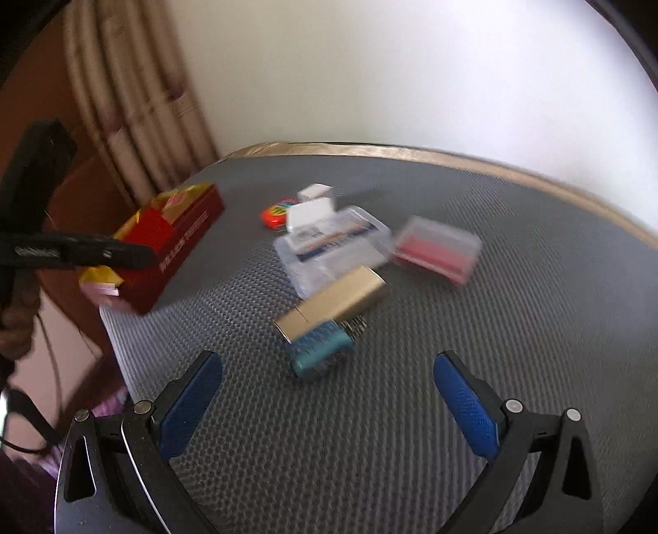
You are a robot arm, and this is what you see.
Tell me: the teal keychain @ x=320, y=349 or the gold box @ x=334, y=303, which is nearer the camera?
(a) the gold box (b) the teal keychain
(b) the teal keychain
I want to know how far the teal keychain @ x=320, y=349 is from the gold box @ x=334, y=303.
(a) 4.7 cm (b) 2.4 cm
(a) 4.7 cm
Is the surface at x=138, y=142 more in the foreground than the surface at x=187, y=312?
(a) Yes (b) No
(b) No
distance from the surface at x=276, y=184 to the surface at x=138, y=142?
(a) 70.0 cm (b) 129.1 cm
(a) 70.0 cm
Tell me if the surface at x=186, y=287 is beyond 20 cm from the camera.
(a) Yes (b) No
(a) Yes
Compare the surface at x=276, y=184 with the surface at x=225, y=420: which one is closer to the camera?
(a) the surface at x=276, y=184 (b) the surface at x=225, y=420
(b) the surface at x=225, y=420
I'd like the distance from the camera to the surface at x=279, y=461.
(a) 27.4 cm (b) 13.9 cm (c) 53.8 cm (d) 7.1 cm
(b) 13.9 cm
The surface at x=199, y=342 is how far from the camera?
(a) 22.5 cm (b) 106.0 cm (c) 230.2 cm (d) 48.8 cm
(a) 22.5 cm
